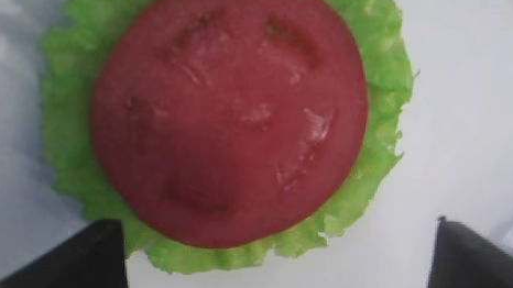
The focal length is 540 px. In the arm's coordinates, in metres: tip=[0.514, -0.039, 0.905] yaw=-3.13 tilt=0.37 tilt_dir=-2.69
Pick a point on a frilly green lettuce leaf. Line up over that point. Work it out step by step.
Frilly green lettuce leaf: at (71, 123)
Going straight down, the gripper lands at: (233, 203)
Gap right in the picture ≈ -0.044 m
Gap up in the picture ≈ 0.026 m
Picture right, in the arm's axes = (cos(yaw), sin(yaw)) = (cos(-3.13), sin(-3.13)) = (-1.000, -0.012)
Picture up, in the arm's axes = (-sin(yaw), cos(yaw)) = (0.012, -1.000)
Move = gap right · picture right + gap up · picture up = -0.044 · (-1.000, -0.012) + 0.026 · (0.012, -1.000) = (0.044, -0.025) m
Target = tip + move = (0.514, -0.039) + (0.044, -0.025) = (0.558, -0.064) m
Length of the move = √(0.044² + (-0.025)²) = 0.051 m
Lined up already (within 0.02 m)? 0.051 ≥ 0.02, so no
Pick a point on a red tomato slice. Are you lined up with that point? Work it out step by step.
Red tomato slice: at (230, 107)
Going straight down, the gripper lands at: (233, 203)
Gap right in the picture ≈ -0.001 m
Gap up in the picture ≈ 0.029 m
Picture right, in the arm's axes = (cos(yaw), sin(yaw)) = (cos(-3.13), sin(-3.13)) = (-1.000, -0.012)
Picture up, in the arm's axes = (-sin(yaw), cos(yaw)) = (0.012, -1.000)
Move = gap right · picture right + gap up · picture up = -0.001 · (-1.000, -0.012) + 0.029 · (0.012, -1.000) = (0.001, -0.029) m
Target = tip + move = (0.514, -0.039) + (0.001, -0.029) = (0.515, -0.068) m
Length of the move = √(0.001² + (-0.029)²) = 0.029 m
Lined up (within 0.02 m)? 0.029 ≥ 0.02, so no
